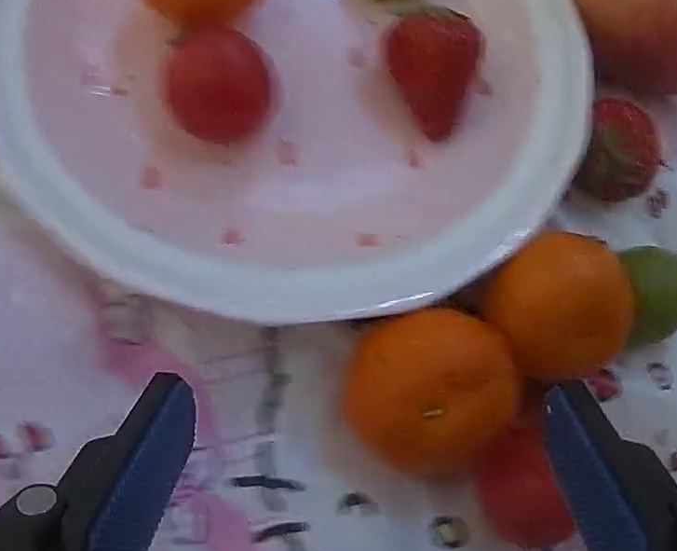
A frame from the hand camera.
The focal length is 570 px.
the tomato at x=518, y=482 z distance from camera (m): 0.125
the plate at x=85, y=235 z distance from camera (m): 0.128
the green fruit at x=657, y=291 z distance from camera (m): 0.153
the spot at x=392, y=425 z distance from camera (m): 0.127
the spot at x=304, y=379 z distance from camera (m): 0.153
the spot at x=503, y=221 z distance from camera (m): 0.154
